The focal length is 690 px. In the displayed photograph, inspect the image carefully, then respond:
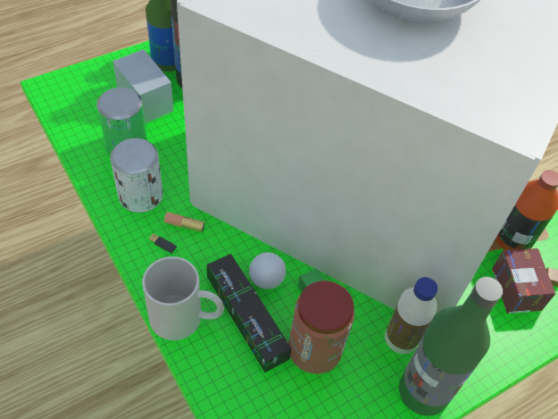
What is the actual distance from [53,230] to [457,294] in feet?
4.16

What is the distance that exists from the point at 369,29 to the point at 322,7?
0.07m

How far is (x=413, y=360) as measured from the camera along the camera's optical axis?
921 millimetres

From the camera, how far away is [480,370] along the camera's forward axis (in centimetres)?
102.5

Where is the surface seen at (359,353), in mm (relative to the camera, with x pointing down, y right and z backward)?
(215, 120, -1029)

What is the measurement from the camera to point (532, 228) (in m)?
1.09

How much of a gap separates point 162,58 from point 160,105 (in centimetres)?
12.1

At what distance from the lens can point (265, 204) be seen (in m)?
1.05

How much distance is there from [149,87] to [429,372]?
68.7 cm

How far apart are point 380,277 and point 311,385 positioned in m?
0.19

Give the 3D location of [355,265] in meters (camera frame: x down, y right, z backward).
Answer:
(0.085, 0.116, -1.044)

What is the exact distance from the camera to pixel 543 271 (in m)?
1.07

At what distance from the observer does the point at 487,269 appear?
3.712ft

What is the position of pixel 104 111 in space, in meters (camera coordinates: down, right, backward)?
(-0.161, -0.286, -1.133)

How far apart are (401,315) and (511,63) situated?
0.37 meters

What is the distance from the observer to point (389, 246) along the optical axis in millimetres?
965

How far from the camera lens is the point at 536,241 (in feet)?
3.75

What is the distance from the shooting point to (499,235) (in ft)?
3.78
